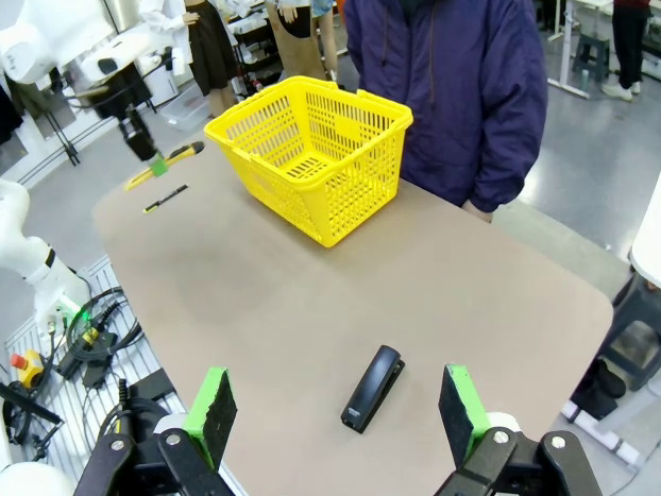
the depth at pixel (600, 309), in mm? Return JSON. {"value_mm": 510}
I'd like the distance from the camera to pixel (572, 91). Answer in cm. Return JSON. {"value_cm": 263}
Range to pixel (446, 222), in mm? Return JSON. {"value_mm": 691}
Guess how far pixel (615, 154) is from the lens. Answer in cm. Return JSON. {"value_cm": 203}
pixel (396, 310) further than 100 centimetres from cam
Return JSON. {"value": false}
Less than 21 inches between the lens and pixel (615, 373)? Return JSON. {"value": false}
